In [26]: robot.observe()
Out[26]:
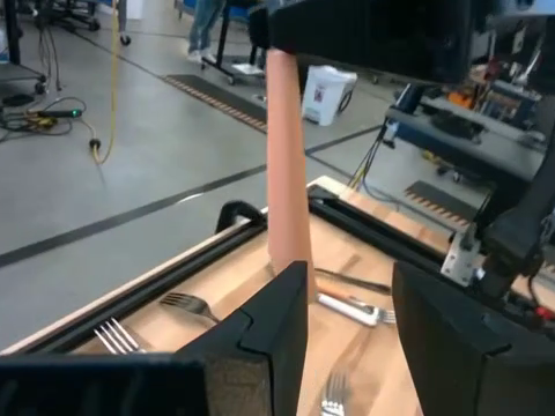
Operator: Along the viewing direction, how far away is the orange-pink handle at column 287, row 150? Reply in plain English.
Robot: The camera is 0.14 metres from the orange-pink handle at column 287, row 150.
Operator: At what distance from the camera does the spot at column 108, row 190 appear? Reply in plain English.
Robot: I'd estimate 2.14 metres.
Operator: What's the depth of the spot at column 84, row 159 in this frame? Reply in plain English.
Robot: Roughly 2.36 metres.
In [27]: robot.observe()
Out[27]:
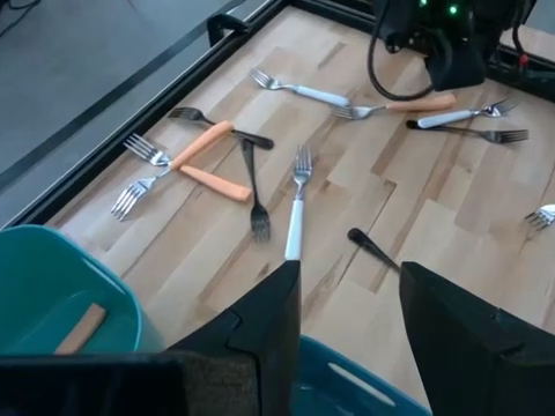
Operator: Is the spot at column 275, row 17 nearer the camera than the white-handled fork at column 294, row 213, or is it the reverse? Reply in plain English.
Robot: The white-handled fork at column 294, row 213.
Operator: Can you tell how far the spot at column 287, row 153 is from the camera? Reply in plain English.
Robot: Depth: 0.54 metres.
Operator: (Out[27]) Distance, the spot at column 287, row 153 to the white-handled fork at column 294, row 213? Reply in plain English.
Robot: Somewhere around 0.11 metres.
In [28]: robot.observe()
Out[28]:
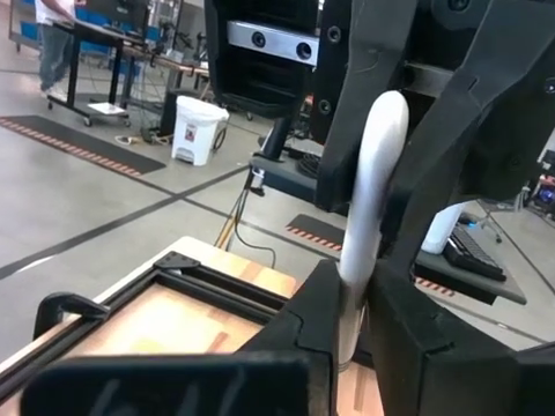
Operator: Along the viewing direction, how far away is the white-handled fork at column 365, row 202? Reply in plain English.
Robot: Approximately 0.08 metres.
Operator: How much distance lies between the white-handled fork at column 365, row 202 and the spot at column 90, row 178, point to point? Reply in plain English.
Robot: Close to 3.26 metres.
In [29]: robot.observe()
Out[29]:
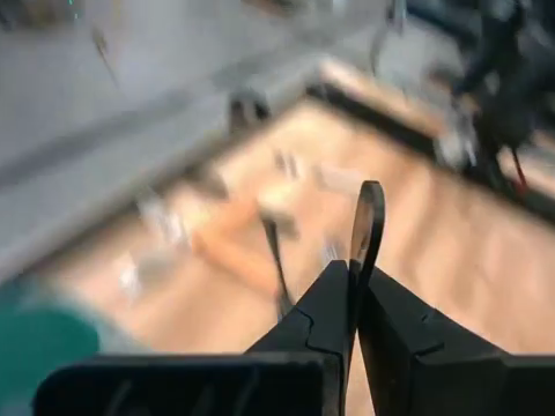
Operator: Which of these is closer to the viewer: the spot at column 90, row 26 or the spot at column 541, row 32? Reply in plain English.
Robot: The spot at column 541, row 32 is closest.
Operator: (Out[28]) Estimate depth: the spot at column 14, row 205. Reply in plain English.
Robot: Its depth is about 2.39 metres.
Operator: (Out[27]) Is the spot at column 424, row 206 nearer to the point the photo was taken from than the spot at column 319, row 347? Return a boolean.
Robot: False
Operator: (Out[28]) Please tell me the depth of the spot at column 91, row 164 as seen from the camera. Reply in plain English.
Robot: Roughly 3.25 metres.
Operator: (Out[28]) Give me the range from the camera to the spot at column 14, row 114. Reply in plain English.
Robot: Close to 3.78 metres.
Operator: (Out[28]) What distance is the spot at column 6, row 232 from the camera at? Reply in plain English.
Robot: Depth: 2.13 metres.
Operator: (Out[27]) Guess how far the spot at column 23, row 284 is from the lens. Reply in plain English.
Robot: The spot at column 23, row 284 sits about 0.41 metres away.
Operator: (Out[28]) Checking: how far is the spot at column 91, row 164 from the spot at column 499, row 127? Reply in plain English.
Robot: The distance is about 3.53 metres.
